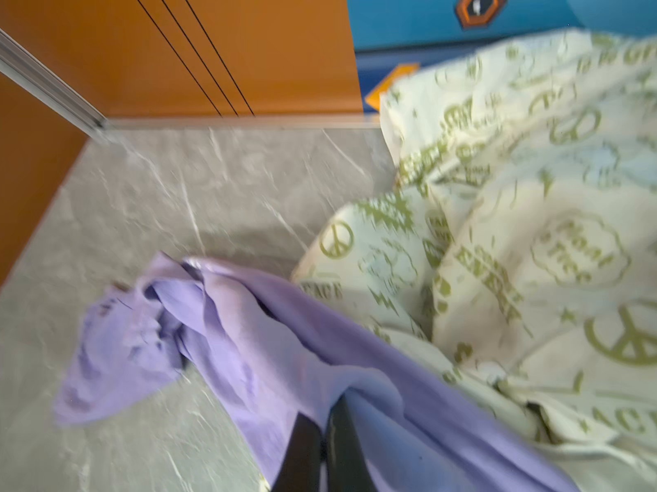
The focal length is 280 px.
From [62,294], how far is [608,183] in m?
0.647

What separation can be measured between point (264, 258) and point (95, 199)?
14.76 inches

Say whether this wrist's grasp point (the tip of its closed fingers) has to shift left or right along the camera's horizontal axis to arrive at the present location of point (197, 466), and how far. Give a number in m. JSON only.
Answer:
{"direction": "left", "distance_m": 0.134}

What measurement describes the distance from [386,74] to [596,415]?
0.372 m

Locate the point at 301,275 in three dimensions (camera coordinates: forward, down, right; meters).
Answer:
(0.234, 0.023, -0.023)

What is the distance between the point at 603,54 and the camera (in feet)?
0.756

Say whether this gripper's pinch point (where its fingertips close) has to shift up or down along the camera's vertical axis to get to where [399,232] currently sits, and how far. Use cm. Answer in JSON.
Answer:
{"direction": "up", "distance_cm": 6.0}

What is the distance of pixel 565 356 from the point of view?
5.41 inches

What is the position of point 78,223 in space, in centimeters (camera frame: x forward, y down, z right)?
(47.9, -3.8, -44.1)

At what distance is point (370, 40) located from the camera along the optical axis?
1.078ft

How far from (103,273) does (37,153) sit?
1.122 feet

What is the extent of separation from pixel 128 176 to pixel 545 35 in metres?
0.616

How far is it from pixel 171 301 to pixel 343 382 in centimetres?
26.1

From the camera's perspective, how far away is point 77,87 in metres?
0.542

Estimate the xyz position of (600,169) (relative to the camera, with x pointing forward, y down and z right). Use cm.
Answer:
(16.7, -4.3, 16.3)

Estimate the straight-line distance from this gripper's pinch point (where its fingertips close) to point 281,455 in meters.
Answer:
0.207

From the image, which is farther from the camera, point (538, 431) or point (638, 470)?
point (538, 431)

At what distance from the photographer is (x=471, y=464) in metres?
0.158

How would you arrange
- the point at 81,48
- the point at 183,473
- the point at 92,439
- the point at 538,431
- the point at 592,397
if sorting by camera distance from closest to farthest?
the point at 592,397, the point at 538,431, the point at 183,473, the point at 92,439, the point at 81,48

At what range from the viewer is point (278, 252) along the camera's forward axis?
35.7 cm

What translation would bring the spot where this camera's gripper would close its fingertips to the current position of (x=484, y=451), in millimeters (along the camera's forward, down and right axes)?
(63, 59, 90)

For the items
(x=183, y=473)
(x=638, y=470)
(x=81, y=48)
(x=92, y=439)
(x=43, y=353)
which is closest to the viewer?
(x=638, y=470)

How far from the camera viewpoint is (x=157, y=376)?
0.333 m

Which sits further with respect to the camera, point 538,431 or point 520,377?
point 538,431

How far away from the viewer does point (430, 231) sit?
272 millimetres

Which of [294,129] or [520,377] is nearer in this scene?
[520,377]

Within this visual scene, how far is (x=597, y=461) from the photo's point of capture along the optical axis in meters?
0.158
